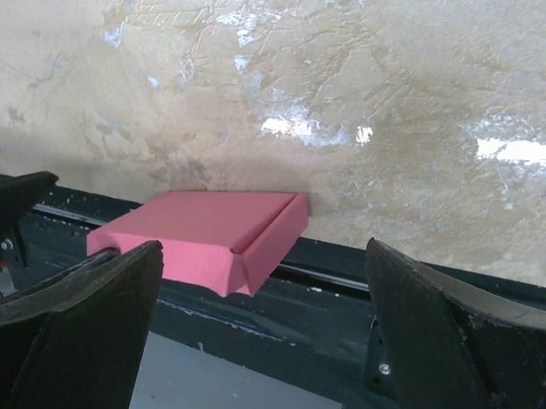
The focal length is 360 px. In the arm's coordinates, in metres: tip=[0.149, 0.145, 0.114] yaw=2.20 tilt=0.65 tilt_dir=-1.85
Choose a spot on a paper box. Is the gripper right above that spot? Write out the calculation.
Paper box: pixel (225, 240)
Going straight down, the gripper lands at: (330, 174)
Error right in the image ≈ -0.035 m
Error up in the image ≈ -0.019 m
Image right, in the arm's axes = (cos(yaw), sin(yaw)) = (cos(2.20), sin(2.20)) = (-0.589, 0.808)
Image up, in the arm's axes = (-sin(yaw), cos(yaw)) = (-0.808, -0.589)
Move = error right × image right + error up × image up = -0.035 × (-0.589, 0.808) + (-0.019) × (-0.808, -0.589) = (0.036, -0.017) m
New position = tip + move = (0.149, 0.145) + (0.036, -0.017) = (0.185, 0.128) m
Length of the move = √(0.036² + (-0.017)²) = 0.040 m
Lined up (within 0.02 m)? 0.040 ≥ 0.02, so no
